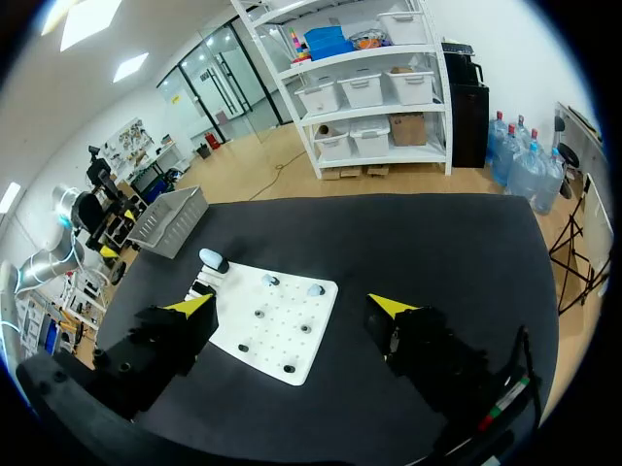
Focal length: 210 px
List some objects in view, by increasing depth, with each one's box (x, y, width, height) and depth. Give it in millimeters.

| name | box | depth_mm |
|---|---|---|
| white perforated board | [197, 262, 141, 123] | 278 |
| gray plastic basket | [128, 186, 80, 73] | 686 |
| white storage bin | [386, 71, 47, 34] | 885 |
| white storage bin | [337, 68, 46, 40] | 1076 |
| white metal shelf | [300, 96, 145, 30] | 1077 |
| white storage bin | [294, 77, 46, 37] | 1221 |
| white metal shelf | [318, 140, 128, 29] | 1268 |
| cardboard box | [390, 113, 37, 34] | 1282 |
| white storage bin | [350, 116, 40, 42] | 1320 |
| white storage bin | [314, 125, 39, 36] | 1505 |

